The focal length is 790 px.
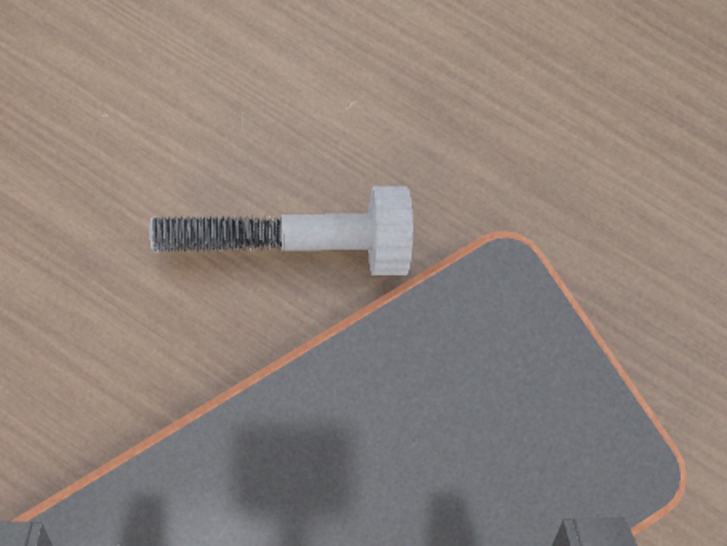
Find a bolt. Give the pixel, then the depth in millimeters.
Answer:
(305, 232), 168 millimeters

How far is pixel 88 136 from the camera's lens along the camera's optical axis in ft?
0.600

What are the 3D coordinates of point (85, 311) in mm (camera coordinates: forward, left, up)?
(173, 63, -9)

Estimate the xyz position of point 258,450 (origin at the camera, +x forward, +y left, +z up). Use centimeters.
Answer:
(16.1, 2.2, -3.7)

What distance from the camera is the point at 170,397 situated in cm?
17.0

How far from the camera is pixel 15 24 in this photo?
0.188m

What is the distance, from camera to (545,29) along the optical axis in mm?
199

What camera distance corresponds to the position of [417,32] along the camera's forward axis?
0.644 feet

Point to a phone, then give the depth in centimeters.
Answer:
[345,516], 15.9 centimeters

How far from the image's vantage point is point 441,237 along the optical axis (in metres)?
0.184

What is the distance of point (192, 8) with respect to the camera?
193 millimetres

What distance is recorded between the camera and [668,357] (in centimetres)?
18.2

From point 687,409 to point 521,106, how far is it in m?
0.079
